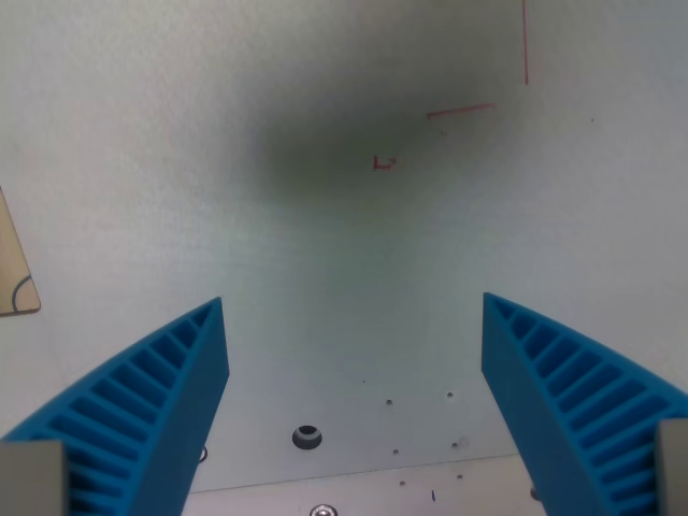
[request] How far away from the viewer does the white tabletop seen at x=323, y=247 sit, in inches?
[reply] 10.9 in
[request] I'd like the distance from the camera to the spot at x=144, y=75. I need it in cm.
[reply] 24.5 cm
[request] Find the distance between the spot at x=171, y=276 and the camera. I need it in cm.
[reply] 28.2 cm
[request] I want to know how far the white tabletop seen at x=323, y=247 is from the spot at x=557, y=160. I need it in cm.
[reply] 10.2 cm
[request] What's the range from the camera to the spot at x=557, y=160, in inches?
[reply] 10.4 in
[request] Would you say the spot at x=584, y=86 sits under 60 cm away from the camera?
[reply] Yes
